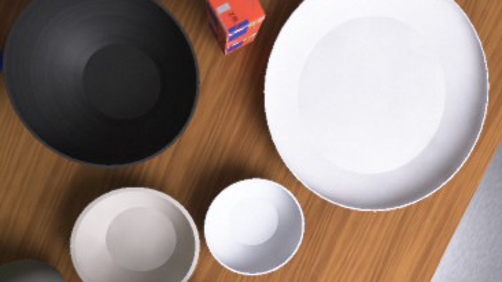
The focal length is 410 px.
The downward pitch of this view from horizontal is 84°.
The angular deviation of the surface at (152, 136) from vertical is 37°.
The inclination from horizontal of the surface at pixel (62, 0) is 73°.
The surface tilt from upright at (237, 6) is 90°.
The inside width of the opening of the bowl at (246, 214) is 0.088m.
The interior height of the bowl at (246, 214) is 0.023m.
